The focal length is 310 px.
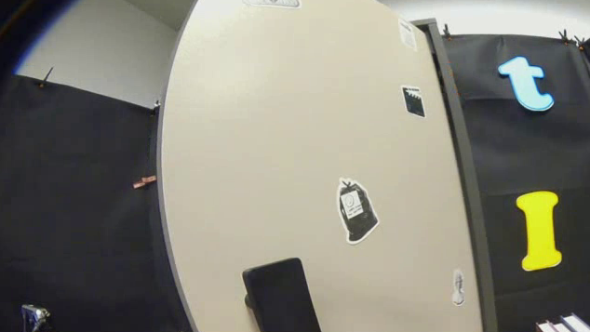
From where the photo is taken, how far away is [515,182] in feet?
2.60

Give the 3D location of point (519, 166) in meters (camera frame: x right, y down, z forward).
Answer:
(0.735, -0.029, 0.797)

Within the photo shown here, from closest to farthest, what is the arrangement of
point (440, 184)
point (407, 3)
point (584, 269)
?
point (440, 184), point (584, 269), point (407, 3)

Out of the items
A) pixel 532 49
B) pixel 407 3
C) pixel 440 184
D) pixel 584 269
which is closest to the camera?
pixel 440 184

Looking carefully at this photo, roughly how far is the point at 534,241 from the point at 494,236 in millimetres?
154

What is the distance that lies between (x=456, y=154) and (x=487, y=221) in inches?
25.27

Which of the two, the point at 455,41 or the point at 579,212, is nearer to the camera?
the point at 579,212

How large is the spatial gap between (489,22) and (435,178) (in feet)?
3.83

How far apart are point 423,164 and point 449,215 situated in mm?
79

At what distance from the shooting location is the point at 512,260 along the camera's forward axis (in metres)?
0.74

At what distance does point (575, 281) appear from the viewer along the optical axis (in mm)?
615

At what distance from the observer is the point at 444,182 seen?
32.1cm

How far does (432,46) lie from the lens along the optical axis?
1.310 feet

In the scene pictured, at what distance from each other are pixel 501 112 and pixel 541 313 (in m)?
0.87

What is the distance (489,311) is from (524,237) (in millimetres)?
656

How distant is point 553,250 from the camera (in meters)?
0.69

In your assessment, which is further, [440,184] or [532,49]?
[532,49]

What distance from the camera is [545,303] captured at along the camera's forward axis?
0.65 m

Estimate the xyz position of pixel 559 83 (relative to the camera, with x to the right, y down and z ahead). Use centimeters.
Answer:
(93.9, -44.6, 78.8)

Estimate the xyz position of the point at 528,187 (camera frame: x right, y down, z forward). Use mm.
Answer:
(761, 50, 771)

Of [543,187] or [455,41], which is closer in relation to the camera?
[543,187]

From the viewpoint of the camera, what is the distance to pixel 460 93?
92.4 centimetres

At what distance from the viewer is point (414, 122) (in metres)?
0.31
